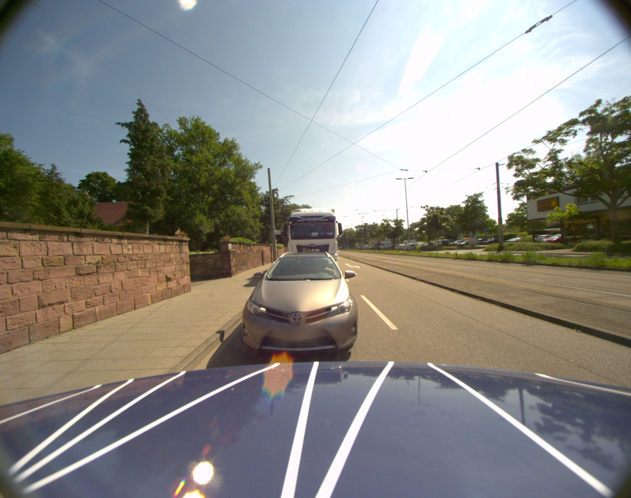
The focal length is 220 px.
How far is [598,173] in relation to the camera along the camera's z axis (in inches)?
683

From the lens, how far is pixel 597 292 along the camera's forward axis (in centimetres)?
614

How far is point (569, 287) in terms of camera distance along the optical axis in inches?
275

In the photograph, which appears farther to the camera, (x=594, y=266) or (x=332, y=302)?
(x=594, y=266)

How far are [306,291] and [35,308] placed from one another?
4.48 m

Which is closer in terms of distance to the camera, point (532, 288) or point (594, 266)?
point (532, 288)

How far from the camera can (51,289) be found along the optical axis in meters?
3.92

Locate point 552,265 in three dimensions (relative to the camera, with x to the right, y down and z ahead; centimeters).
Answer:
(1126, 67, 1056)

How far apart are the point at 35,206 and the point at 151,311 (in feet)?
118

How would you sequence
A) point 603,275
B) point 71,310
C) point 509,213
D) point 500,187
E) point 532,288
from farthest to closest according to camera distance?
point 509,213
point 500,187
point 603,275
point 532,288
point 71,310

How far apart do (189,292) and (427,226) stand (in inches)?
1788

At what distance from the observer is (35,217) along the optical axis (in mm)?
25037

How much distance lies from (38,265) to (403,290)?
926 centimetres

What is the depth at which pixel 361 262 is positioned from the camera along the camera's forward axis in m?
22.2

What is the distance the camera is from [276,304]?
3218mm

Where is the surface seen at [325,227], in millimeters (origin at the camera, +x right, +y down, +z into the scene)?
(514, -1347, 12712)

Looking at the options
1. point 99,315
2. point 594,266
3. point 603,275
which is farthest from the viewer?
point 594,266

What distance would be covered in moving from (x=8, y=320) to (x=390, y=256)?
2960 centimetres

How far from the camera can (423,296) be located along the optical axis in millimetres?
7421

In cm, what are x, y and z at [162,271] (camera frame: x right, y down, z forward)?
(-468, 60, 672)

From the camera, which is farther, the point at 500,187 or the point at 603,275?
the point at 500,187

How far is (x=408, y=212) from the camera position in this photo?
95.8ft

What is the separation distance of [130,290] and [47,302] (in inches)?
66.5
